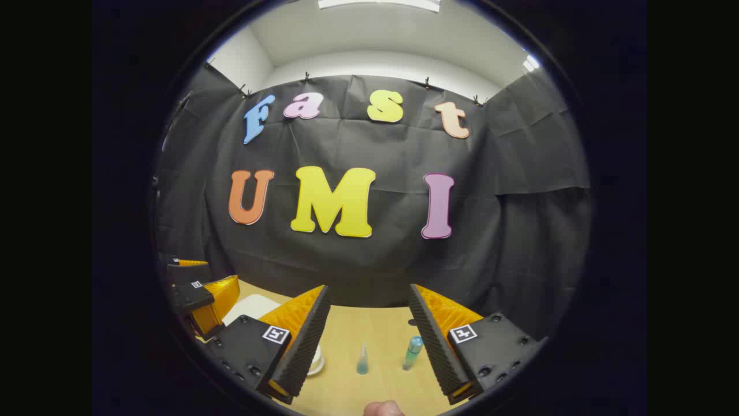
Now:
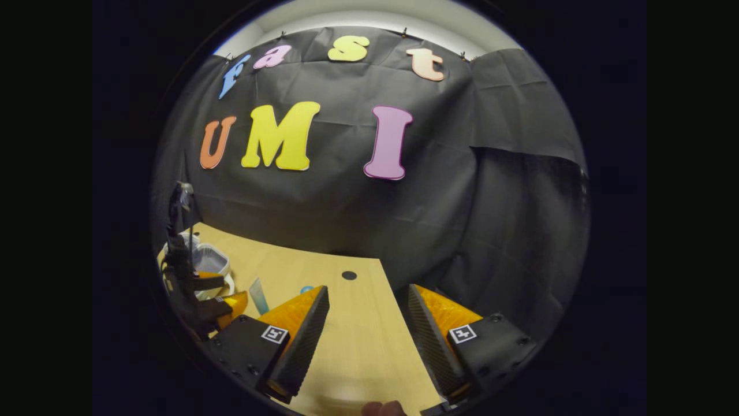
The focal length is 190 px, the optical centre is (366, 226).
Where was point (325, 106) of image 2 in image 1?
[379, 173]
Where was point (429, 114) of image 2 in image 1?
[464, 174]
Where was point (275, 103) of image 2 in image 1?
[325, 166]
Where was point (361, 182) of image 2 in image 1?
[419, 244]
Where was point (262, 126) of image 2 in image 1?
[314, 190]
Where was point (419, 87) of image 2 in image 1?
[453, 148]
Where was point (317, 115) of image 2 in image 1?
[373, 184]
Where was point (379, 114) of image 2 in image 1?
[429, 182]
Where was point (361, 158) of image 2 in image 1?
[418, 223]
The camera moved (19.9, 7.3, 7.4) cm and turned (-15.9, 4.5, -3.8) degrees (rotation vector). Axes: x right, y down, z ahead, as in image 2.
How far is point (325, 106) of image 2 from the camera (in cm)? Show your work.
In image 1: (379, 173)
Lens distortion: too large to triangulate
Depth by eye ≈ 62.0 cm
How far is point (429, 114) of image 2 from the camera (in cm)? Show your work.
In image 1: (464, 174)
Lens distortion: too large to triangulate
Depth by eye ≈ 66.2 cm
